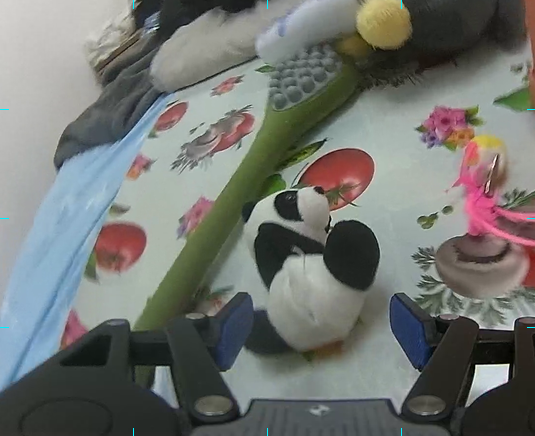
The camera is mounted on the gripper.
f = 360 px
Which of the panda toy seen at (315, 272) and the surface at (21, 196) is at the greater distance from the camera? the surface at (21, 196)
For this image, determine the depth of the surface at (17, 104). about 123.8 centimetres
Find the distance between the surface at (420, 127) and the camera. about 28.6 centimetres
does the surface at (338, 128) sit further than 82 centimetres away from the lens no
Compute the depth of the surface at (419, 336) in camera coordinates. about 9.3 centimetres
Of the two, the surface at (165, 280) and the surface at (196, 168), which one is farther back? the surface at (196, 168)
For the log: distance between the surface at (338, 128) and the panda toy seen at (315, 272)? about 19.7 centimetres
